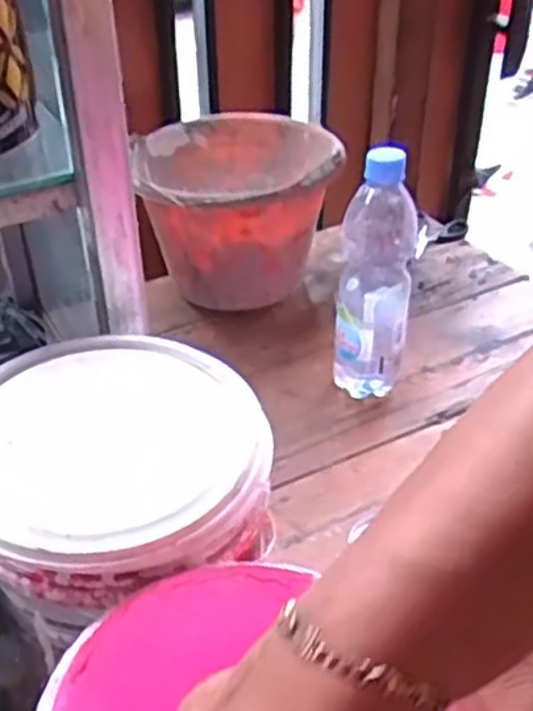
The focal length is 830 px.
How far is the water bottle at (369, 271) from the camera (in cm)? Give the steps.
Endpoints: (387, 144), (364, 399)
Actual size ≈ 24.3 cm
Size in the image = √((387 - 364)² + (399 - 144)²) = 256 px
Distance = focal length × actual size / size in the image = 830 × 24.3 / 256 = 78.8 cm
